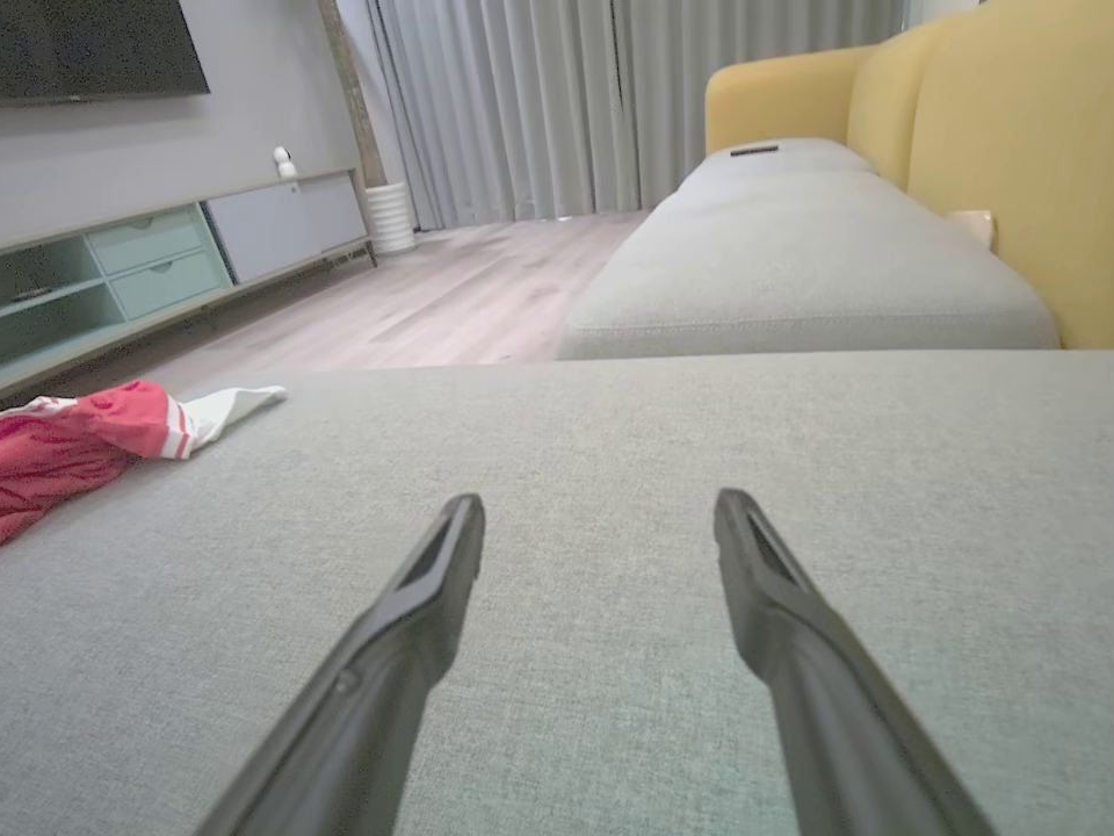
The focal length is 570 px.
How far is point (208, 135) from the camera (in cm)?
249.4
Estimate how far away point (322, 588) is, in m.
0.26
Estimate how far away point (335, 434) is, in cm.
39.3
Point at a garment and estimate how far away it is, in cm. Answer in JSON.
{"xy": [0, 470], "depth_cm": 34.0}
